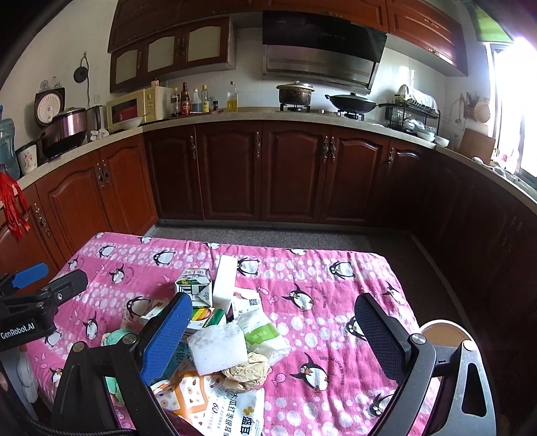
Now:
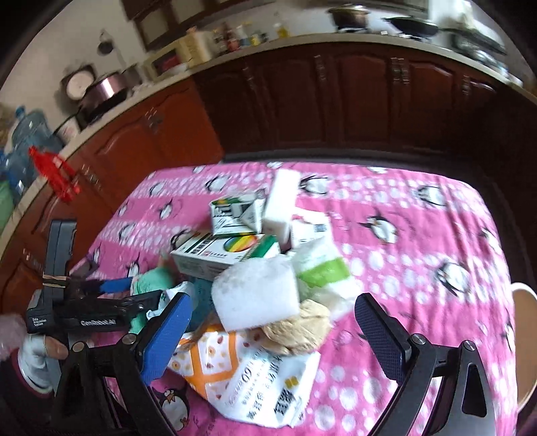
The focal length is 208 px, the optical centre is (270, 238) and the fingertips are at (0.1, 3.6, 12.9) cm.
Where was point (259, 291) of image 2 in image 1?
[223, 346]
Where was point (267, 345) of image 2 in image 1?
[227, 384]
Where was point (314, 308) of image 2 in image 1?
[257, 356]
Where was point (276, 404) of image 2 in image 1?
[241, 427]
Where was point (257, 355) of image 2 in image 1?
[219, 394]
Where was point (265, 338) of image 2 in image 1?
[225, 379]
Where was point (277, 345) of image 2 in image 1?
[235, 383]
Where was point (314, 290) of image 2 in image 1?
[254, 346]
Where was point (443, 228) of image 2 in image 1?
[351, 294]
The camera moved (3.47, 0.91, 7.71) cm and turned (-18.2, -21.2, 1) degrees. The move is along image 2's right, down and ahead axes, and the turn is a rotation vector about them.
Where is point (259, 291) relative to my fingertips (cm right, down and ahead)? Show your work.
In image 1: (223, 346)
Lens distortion: too large to triangulate
Estimated depth ≈ 13.4 cm
Right of the camera = (x − centre x) × depth ÷ focal length = (259 − 270) × 13.4 ÷ 208 = -0.7 cm
Down from the camera = (y − centre y) × depth ÷ focal length = (291 − 238) × 13.4 ÷ 208 = 3.4 cm
From the fingertips = (right, down, depth) − fingertips = (-0.7, 3.4, 13.4) − (0.1, 3.6, 12.9) = (-0.8, -0.2, 0.5) cm
If I closed now, would that point be between the fingertips? yes
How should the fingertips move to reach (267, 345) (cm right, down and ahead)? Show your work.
In image 1: (227, 384)
Lens distortion: too large to triangulate
Estimated depth ≈ 14.9 cm
Right of the camera ≈ -0.2 cm
Down from the camera ≈ 8.5 cm
From the fingertips = (right, down, depth) − fingertips = (-0.2, 8.5, 14.9) − (0.1, 3.6, 12.9) = (-0.3, 4.9, 2.0) cm
If I closed now, would that point be between the fingertips? no
